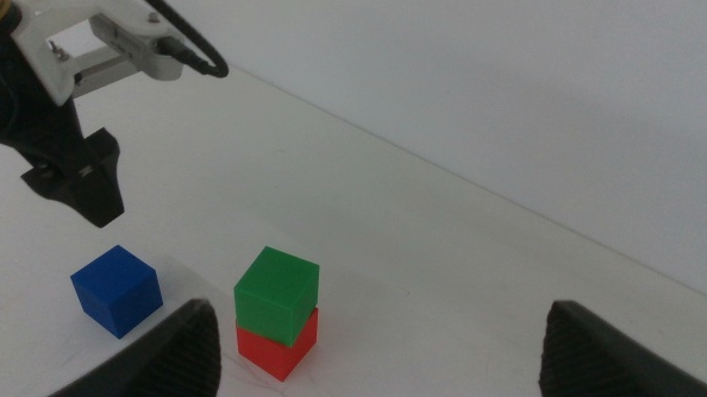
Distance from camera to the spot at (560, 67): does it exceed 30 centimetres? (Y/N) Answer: Y
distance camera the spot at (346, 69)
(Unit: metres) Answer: 0.73 metres
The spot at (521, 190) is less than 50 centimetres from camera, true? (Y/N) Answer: N
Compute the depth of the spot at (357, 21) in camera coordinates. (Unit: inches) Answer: 27 inches
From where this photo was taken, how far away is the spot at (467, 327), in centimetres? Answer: 52 centimetres
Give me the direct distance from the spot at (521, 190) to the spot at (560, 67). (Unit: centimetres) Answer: 17 centimetres
